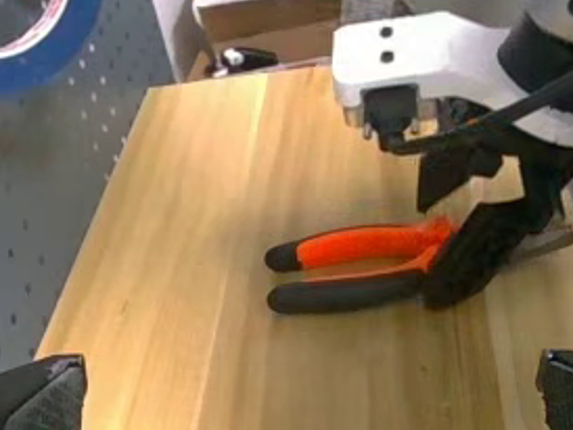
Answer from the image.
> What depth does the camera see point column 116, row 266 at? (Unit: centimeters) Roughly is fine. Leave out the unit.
47
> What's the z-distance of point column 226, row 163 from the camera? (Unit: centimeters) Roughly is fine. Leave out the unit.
55
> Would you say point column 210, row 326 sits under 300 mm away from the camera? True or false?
False.
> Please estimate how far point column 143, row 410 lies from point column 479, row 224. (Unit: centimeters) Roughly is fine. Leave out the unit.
18
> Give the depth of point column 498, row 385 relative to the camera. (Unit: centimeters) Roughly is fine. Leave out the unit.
36
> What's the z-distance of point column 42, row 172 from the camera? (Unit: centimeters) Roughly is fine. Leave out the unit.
46
